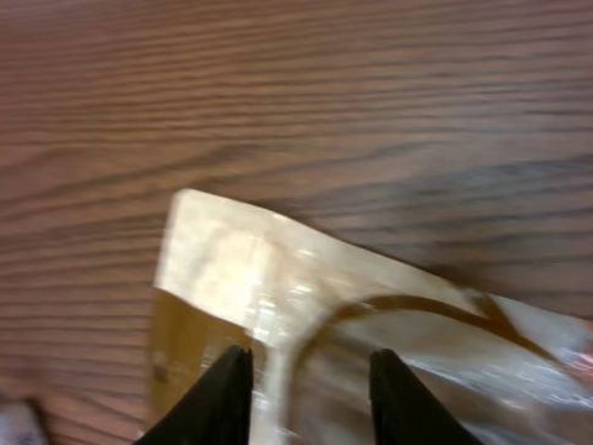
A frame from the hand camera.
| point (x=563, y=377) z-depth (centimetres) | 12.9 |
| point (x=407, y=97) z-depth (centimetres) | 15.3 |
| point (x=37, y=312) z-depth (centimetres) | 21.3 |
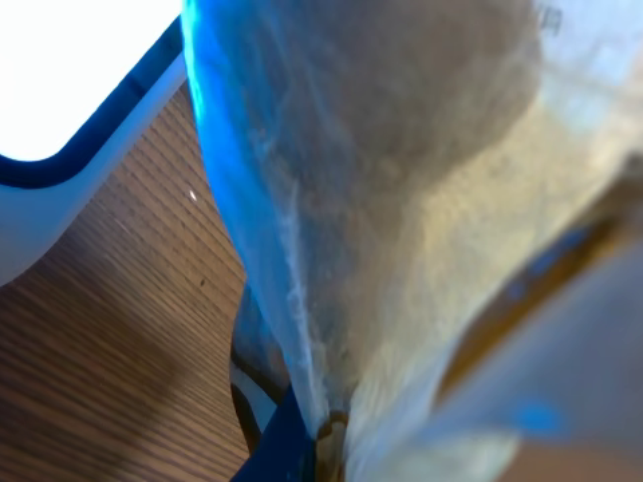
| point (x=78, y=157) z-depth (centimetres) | 11.3 |
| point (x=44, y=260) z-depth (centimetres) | 17.1 |
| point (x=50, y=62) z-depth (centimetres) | 10.7 |
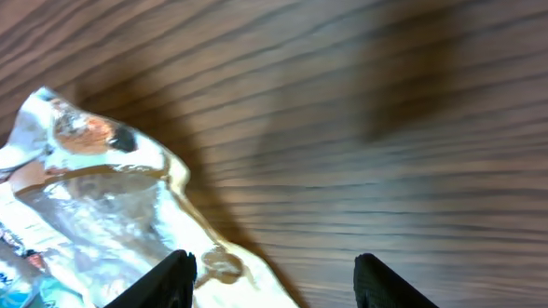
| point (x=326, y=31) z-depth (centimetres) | 10.7 |
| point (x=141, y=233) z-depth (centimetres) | 14.9 |
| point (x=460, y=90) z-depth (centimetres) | 10.2 |
